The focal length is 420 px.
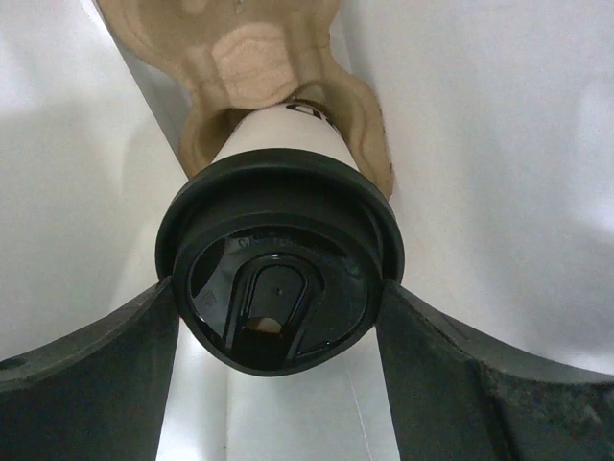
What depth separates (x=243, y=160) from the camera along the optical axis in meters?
0.129

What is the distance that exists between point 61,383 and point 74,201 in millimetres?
172

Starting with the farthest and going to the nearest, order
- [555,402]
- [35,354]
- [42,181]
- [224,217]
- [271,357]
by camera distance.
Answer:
1. [42,181]
2. [271,357]
3. [224,217]
4. [35,354]
5. [555,402]

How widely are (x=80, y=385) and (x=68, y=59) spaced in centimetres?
17.9

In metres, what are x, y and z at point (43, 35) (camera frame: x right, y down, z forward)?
(-0.121, -0.090, 0.182)

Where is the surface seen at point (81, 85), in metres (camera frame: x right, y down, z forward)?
(-0.112, -0.072, 0.198)

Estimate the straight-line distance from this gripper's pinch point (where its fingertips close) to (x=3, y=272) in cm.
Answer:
14.8

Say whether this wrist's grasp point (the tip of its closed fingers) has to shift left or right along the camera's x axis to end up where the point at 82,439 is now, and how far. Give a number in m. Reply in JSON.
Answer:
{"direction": "left", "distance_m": 0.030}

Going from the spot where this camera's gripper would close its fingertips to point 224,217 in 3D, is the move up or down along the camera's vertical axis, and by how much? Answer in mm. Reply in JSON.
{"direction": "up", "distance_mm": 24}

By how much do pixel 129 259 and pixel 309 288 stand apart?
15.1 centimetres

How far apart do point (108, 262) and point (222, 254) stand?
13.9cm

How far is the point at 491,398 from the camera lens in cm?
6.8

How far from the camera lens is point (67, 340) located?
0.087 m

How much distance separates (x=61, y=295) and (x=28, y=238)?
0.037m

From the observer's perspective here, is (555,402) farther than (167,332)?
No

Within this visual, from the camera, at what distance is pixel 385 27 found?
247mm

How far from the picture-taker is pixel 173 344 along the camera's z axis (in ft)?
0.441

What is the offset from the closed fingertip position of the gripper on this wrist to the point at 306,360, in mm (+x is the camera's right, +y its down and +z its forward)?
(11, 27, 0)

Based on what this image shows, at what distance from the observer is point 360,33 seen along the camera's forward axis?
9.62 inches

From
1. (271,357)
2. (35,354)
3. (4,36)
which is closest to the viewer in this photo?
(35,354)

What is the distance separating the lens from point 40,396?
5.9 centimetres

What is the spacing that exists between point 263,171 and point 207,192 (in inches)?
0.75

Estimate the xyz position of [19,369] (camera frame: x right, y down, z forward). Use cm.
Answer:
(-4.9, 2.4, 6.7)

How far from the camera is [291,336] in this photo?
144mm

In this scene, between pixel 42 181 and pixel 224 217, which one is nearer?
pixel 224 217

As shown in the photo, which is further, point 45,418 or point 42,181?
point 42,181

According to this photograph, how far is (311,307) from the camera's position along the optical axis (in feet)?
0.451
